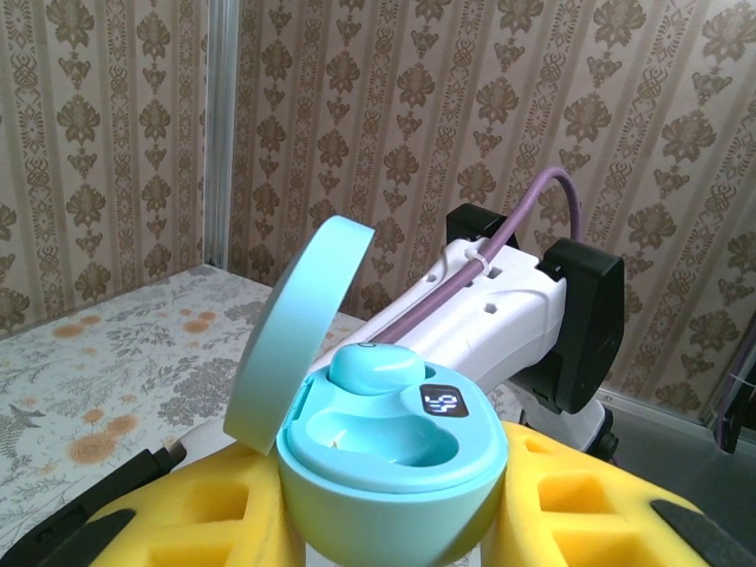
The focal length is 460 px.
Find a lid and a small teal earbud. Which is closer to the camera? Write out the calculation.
Lid: at (308, 294), depth ≈ 6.3 cm
Small teal earbud: at (366, 369), depth ≈ 9.2 cm
Comparison: 6.3 < 9.2
Closer: lid
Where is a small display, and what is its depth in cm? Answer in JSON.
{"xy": [442, 401], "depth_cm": 8.8}
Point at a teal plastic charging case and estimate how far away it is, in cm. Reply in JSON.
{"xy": [390, 442], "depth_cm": 8.0}
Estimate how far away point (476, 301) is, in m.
0.21
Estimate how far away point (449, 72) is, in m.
0.76
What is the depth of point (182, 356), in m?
0.69
